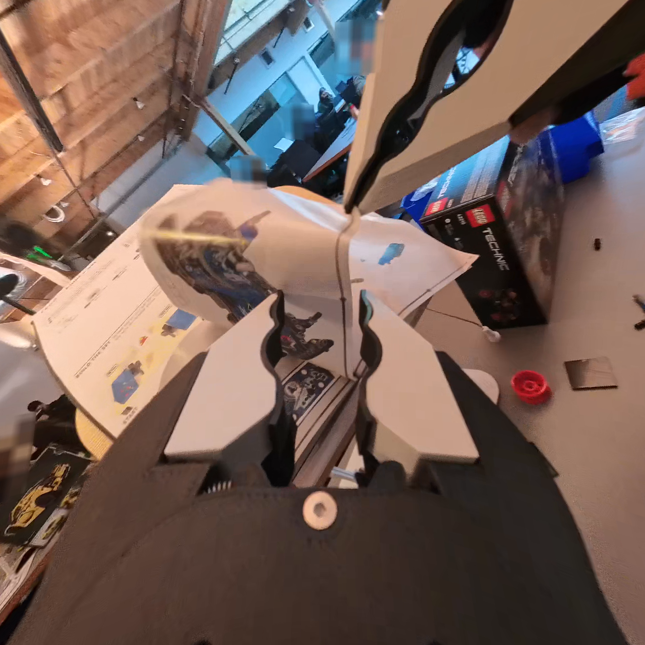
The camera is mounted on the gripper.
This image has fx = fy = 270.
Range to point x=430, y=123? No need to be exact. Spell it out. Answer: ten centimetres
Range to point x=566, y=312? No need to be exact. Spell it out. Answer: thirty-two centimetres
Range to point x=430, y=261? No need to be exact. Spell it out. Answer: twenty-five centimetres
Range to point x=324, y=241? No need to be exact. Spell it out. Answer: twelve centimetres
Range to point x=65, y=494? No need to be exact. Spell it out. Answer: one hundred twenty-nine centimetres
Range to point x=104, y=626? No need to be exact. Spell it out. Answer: four centimetres
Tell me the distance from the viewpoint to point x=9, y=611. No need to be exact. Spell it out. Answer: one hundred twelve centimetres
